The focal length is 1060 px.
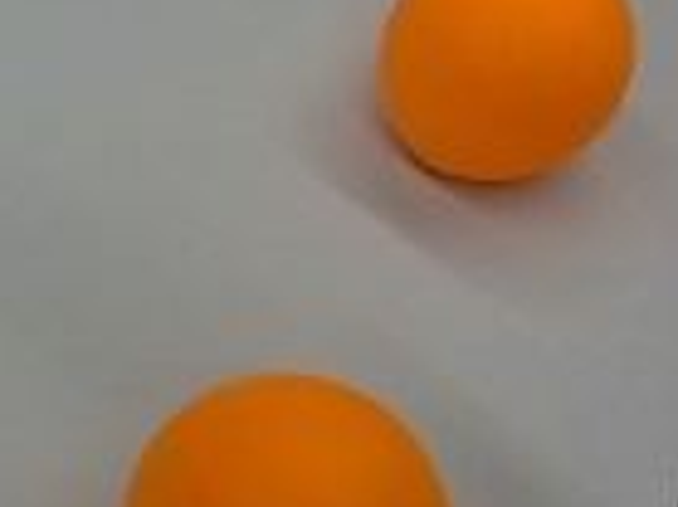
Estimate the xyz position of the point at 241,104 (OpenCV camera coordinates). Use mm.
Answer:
(-18, -27, 198)

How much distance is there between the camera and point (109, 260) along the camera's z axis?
0.563ft

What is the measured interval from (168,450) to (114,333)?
4.4 cm

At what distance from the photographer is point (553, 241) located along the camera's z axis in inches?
7.73

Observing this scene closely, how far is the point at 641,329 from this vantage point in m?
0.19

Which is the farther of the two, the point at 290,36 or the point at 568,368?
the point at 290,36

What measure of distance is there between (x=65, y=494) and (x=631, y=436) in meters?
0.09

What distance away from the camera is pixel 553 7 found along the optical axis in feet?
0.57

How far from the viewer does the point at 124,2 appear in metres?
0.21

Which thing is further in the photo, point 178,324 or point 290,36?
point 290,36

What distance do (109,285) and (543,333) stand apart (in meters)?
0.07

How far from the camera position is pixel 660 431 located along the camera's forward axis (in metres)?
0.18

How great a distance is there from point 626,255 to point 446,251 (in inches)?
1.24

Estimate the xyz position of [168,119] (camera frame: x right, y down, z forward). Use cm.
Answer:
(-3.1, -2.4, 19.2)

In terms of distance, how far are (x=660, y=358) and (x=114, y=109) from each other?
101mm

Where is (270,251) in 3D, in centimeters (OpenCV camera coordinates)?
(-1.2, 0.0, 18.1)

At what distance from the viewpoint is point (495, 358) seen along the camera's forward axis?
0.587 feet

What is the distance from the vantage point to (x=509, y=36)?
6.81 inches

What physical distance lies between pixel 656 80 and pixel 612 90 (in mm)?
49

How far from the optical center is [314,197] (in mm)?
189
